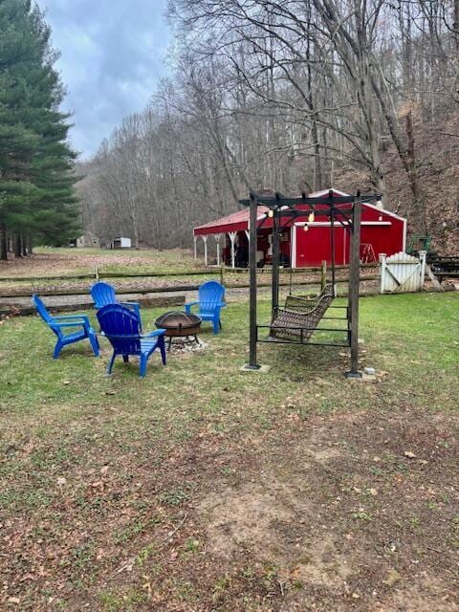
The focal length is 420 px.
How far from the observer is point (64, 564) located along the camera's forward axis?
210 centimetres

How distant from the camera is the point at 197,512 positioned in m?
2.49

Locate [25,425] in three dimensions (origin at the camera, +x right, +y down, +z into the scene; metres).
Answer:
(-1.77, 1.03, 3.65)

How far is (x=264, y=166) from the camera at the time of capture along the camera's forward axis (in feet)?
102

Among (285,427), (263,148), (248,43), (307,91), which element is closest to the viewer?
(285,427)

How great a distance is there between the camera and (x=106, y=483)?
2.80m

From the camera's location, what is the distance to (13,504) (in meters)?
2.57

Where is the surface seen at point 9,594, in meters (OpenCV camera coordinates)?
(-1.01, 1.32, 1.93)

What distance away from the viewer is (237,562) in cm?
209

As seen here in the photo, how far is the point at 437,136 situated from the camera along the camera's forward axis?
19469mm

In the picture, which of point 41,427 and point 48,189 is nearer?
point 41,427

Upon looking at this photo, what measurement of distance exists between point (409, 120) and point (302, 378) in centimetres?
1815

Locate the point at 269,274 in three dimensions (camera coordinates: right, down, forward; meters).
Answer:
(1.48, -1.16, 15.72)

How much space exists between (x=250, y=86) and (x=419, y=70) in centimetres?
972

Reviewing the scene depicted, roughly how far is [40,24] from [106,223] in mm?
37246

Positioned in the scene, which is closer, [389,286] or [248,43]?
[389,286]

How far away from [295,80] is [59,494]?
75.6 ft

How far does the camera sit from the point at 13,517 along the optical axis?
8.05ft

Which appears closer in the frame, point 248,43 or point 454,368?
point 454,368

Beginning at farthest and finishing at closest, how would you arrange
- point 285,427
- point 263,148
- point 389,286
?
point 263,148 → point 389,286 → point 285,427

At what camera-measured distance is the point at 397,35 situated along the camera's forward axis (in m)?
21.5

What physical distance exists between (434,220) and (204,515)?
19.6m

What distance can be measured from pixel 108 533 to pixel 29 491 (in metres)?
0.75
